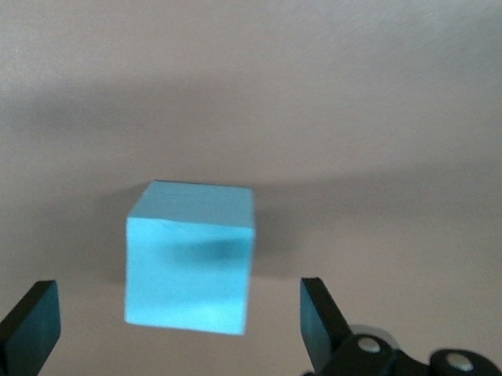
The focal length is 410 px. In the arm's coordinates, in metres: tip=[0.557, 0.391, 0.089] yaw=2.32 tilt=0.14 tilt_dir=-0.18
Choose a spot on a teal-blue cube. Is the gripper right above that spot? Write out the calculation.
Teal-blue cube: pixel (189, 231)
Where the gripper would land: (192, 243)
Error right in the picture ≈ -0.001 m
Error up in the picture ≈ 0.006 m
Picture right, in the arm's axes = (cos(yaw), sin(yaw)) = (cos(2.32), sin(2.32)) = (-0.681, 0.732)
Picture up, in the arm's axes = (-sin(yaw), cos(yaw)) = (-0.732, -0.681)
Move = error right · picture right + error up · picture up = -0.001 · (-0.681, 0.732) + 0.006 · (-0.732, -0.681) = (-0.004, -0.005) m
Target = tip + move = (0.557, 0.391) + (-0.004, -0.005) = (0.553, 0.386) m
Length of the move = √((-0.004)² + (-0.005)²) = 0.006 m
Lined up (within 0.02 m)? 0.006 < 0.02, so yes
